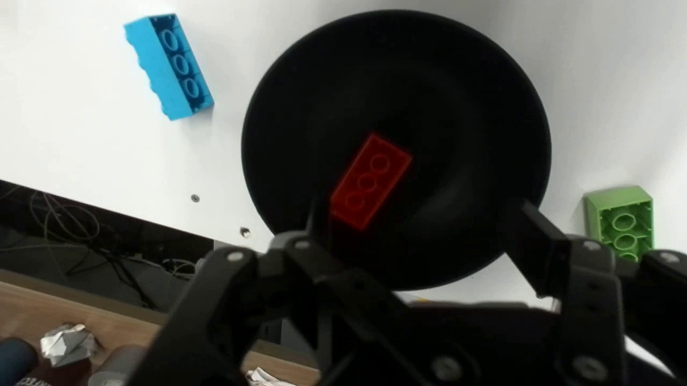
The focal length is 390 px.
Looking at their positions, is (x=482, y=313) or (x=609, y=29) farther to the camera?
(x=609, y=29)

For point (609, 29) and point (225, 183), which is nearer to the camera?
point (609, 29)

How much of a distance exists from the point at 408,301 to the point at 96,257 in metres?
1.49

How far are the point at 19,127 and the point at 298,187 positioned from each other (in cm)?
25.4

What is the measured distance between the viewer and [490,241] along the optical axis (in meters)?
0.24

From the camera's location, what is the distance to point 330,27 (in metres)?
0.20

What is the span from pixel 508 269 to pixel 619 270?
9.39 inches

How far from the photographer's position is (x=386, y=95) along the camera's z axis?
26.2cm

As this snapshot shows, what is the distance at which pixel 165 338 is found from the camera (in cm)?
8.2

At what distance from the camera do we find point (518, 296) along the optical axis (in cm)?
35.3

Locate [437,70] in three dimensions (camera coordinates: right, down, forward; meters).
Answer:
(0.056, -0.076, 0.242)

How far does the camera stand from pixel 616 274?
110 mm

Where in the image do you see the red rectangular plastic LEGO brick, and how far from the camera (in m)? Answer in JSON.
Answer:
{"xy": [370, 183], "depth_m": 0.260}

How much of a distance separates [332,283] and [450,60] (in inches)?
7.07

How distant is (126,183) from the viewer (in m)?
0.34

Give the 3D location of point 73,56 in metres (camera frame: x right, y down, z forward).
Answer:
(-0.204, -0.104, 0.296)

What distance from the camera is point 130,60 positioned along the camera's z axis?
11.40 inches

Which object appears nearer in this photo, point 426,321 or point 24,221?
point 426,321
